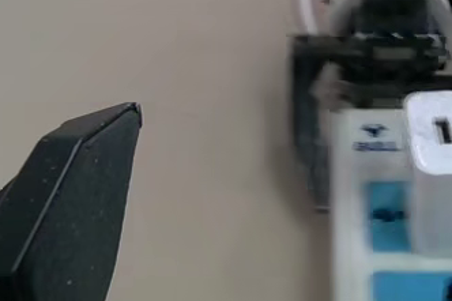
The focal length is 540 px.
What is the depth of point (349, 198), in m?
0.223
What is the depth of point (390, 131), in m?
0.253
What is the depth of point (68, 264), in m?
0.069
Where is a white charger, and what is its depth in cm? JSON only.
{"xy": [447, 154], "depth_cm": 18.1}
